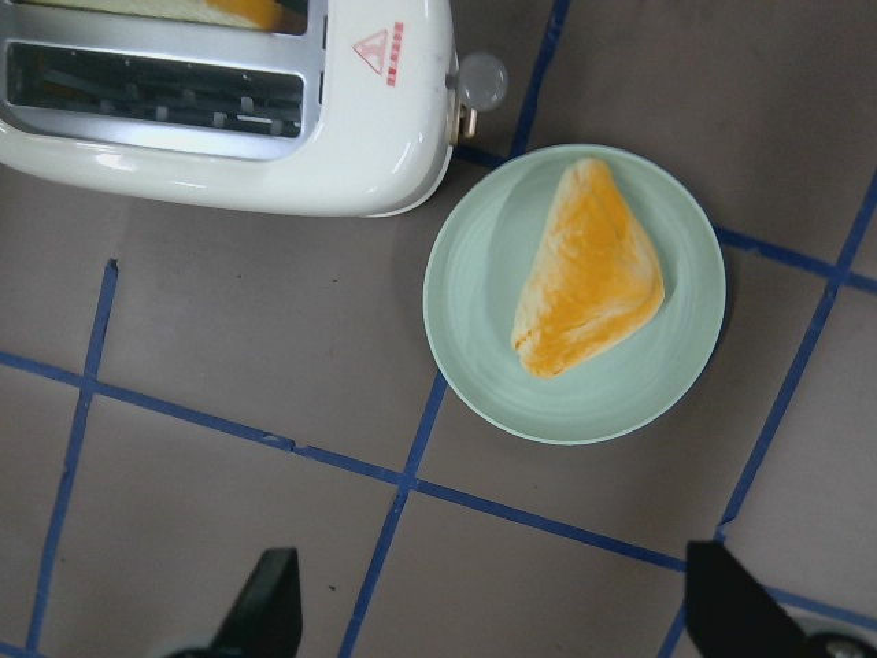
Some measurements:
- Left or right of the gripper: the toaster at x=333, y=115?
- left
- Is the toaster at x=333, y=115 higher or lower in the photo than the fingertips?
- higher
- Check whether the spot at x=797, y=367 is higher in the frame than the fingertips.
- yes
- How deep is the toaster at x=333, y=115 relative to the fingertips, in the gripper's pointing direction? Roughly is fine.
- approx. 13 cm
